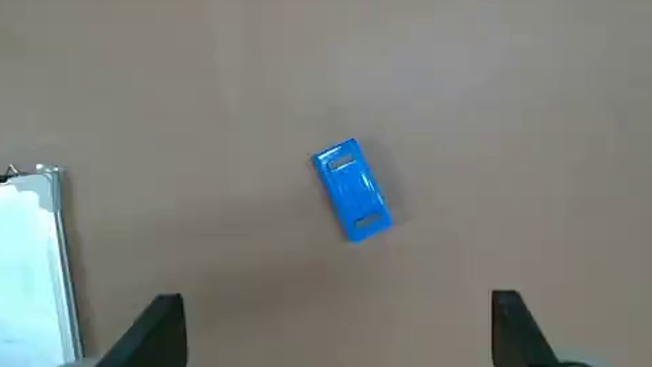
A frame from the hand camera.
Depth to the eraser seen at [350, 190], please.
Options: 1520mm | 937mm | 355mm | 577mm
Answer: 577mm
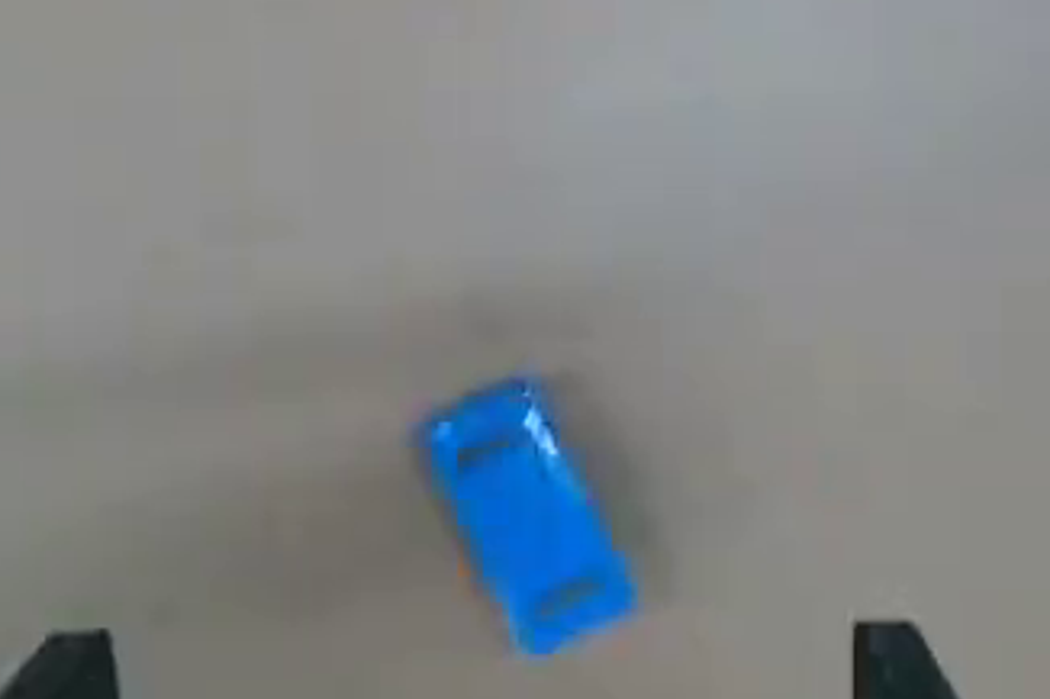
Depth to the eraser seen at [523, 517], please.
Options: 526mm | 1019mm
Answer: 526mm
